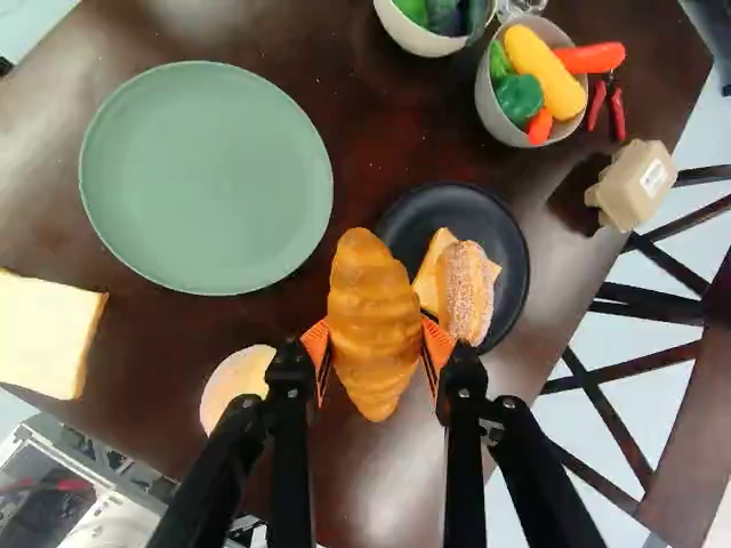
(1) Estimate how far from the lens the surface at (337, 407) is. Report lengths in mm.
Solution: I'd estimate 359 millimeters.
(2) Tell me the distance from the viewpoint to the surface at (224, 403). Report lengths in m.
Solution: About 0.274 meters.
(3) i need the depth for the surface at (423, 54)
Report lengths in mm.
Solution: Depth: 351 millimeters.
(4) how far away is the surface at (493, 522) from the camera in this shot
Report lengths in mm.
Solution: It's roughly 1358 millimeters from the lens.
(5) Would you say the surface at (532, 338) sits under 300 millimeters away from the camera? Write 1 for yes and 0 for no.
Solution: 0
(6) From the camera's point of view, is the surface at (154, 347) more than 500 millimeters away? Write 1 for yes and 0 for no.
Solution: 0
